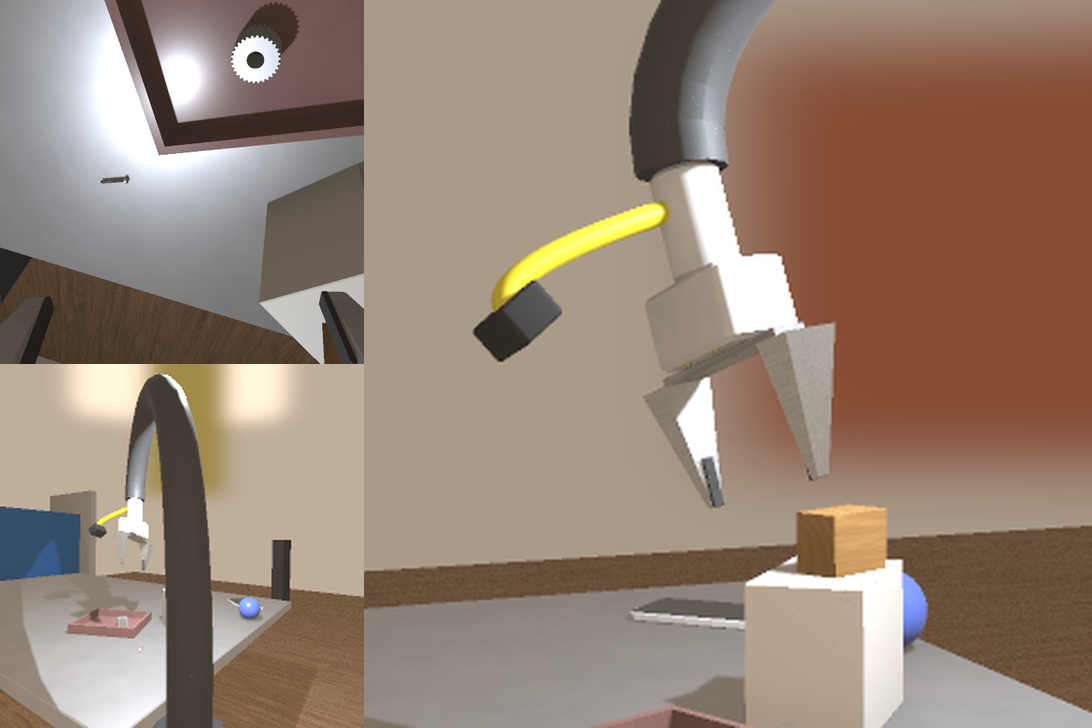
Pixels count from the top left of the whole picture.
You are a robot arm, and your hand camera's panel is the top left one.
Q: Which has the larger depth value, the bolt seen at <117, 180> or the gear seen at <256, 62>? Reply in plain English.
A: That would be the bolt.
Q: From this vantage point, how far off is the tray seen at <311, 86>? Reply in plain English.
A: Depth: 25.5 cm.
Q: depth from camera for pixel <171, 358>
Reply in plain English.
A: The depth is 181.0 cm.
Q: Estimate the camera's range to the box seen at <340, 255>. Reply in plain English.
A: Roughly 23.6 cm.
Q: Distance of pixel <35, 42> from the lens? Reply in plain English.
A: Pixel <35, 42> sits about 28.4 cm away.
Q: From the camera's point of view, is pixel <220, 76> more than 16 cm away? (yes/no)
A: Yes
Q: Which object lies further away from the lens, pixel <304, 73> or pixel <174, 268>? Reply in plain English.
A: Pixel <174, 268>, it's more distant.
